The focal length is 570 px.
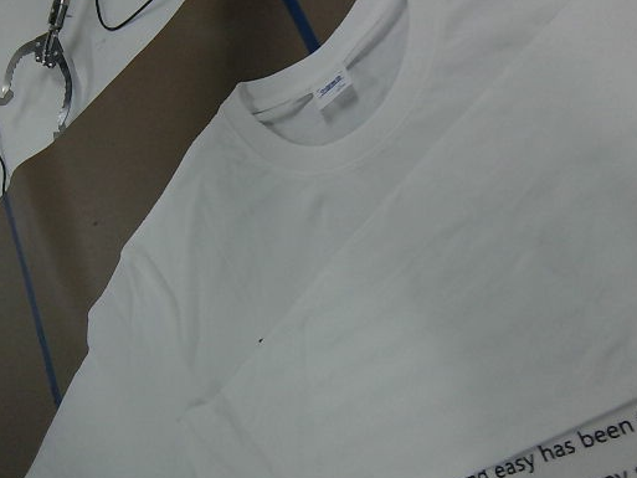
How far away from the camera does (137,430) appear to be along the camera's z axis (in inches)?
19.69

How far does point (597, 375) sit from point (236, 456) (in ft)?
0.86

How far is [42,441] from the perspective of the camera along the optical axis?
0.57 m

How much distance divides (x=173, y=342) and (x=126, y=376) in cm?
6.6

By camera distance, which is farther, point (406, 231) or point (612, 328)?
point (406, 231)

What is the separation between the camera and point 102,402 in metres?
0.53

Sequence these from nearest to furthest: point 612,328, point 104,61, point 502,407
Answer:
point 612,328 < point 502,407 < point 104,61

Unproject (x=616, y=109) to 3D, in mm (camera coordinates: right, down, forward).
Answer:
(167, -73, 327)

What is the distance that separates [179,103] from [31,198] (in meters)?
0.23

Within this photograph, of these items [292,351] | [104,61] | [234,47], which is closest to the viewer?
[292,351]

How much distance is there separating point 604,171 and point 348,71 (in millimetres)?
186

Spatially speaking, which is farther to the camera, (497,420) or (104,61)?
(104,61)

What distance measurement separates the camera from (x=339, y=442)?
39.9cm

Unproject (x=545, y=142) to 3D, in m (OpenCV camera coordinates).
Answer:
(0.134, -0.057, 0.344)

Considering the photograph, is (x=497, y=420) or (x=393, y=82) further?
(x=393, y=82)

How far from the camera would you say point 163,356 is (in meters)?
0.49

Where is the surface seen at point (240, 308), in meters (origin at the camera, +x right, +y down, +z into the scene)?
(-0.062, 0.055, 0.452)

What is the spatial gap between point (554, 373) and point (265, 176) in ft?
0.81

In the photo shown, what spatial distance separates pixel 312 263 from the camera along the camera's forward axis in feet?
1.38

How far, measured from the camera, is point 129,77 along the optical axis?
1.777 feet

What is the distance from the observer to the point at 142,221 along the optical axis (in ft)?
1.70

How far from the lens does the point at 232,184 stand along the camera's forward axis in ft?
1.53

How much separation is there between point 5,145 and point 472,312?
0.75m
